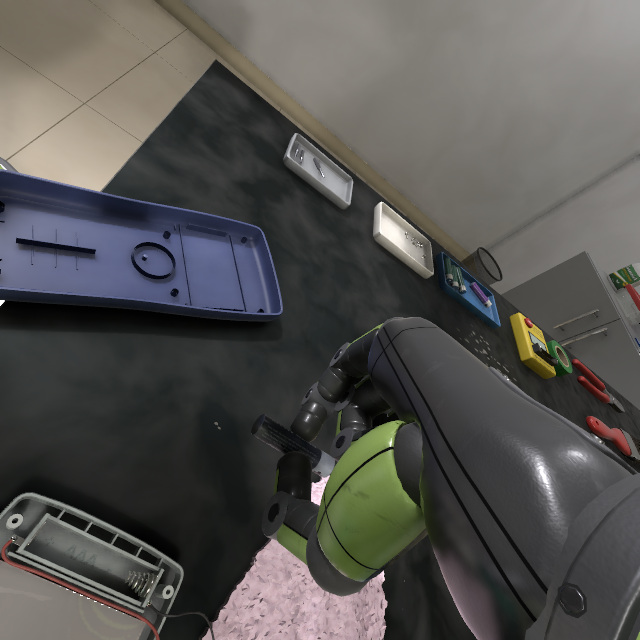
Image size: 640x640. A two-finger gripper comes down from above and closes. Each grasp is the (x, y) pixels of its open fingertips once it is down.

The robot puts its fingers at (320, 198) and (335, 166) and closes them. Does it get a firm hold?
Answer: Yes

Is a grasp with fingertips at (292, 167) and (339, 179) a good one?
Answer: No

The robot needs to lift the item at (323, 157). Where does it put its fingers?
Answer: [[278, 140], [330, 184]]

